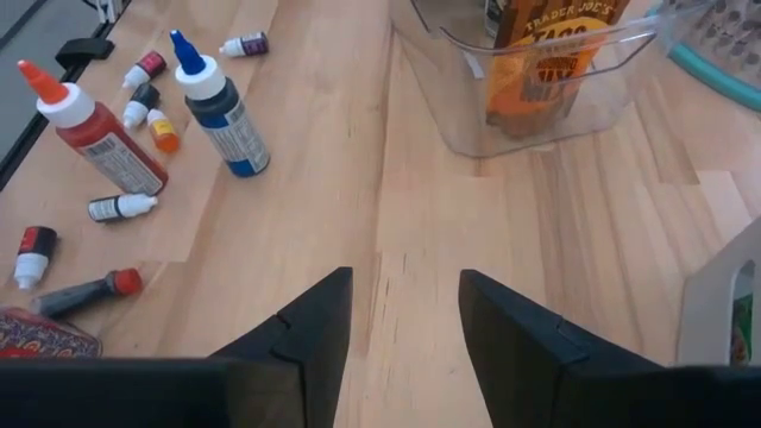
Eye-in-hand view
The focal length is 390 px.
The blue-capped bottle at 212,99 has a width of 1.3 in.
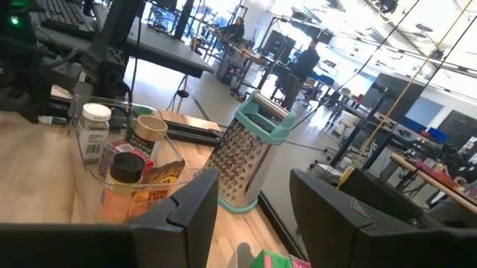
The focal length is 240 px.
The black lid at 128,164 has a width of 1.6 in.
